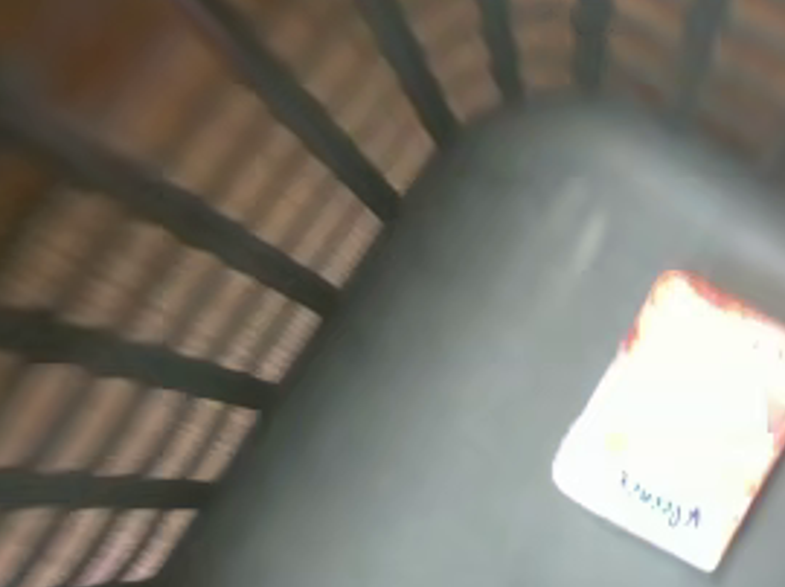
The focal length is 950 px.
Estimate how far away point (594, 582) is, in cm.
29.5
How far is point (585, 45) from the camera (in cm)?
27.5
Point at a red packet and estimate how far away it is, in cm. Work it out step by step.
Pixel: (673, 443)
Opposite edges: (625, 530), (749, 309)
Size in pixels = √((749 − 625)² + (530 − 309)²) = 253 px
Actual size ≈ 8.0 cm
Distance = focal length × actual size ÷ size in pixels = 950 × 8.0 ÷ 253 = 30.0 cm
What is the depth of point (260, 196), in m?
0.238
